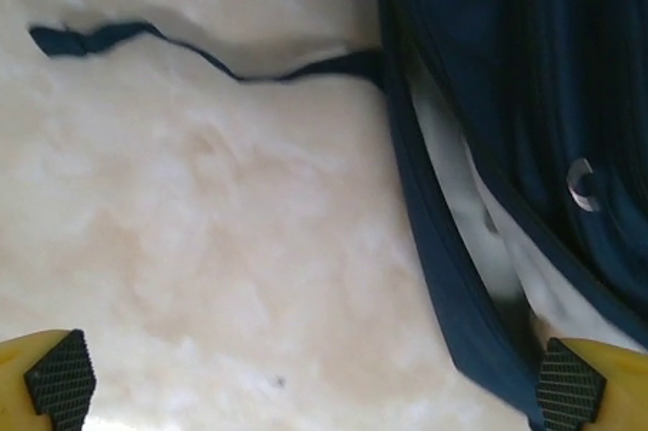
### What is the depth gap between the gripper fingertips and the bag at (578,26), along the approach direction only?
4.0in.

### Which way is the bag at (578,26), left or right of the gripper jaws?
Right.

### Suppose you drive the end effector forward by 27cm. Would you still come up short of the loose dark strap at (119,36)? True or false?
False.

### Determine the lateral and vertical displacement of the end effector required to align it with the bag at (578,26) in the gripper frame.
3.2in right, 1.3in up.

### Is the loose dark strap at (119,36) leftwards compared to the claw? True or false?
True.

